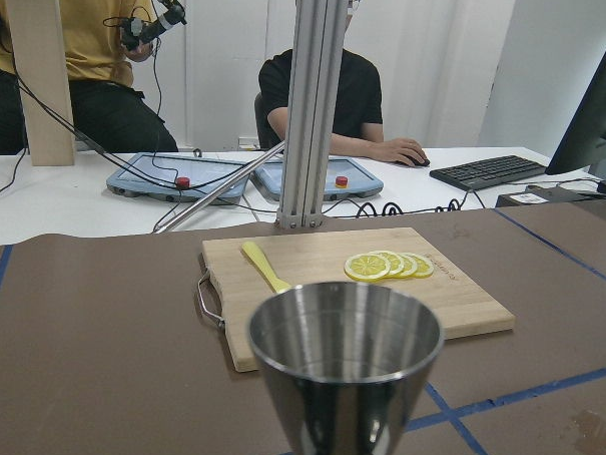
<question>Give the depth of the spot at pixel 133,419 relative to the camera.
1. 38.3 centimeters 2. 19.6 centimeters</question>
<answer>1.</answer>
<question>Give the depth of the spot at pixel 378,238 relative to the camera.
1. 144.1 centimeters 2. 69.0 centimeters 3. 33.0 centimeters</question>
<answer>2.</answer>
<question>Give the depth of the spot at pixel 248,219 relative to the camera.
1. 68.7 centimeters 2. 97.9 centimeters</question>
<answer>2.</answer>
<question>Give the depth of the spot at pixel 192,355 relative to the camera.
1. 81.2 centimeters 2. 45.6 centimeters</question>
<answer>2.</answer>
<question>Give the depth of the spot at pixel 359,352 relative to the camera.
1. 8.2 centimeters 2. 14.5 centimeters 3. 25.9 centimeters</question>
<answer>2.</answer>
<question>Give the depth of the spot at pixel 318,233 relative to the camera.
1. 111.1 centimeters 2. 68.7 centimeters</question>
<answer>2.</answer>
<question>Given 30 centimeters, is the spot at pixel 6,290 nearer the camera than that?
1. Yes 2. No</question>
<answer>2.</answer>
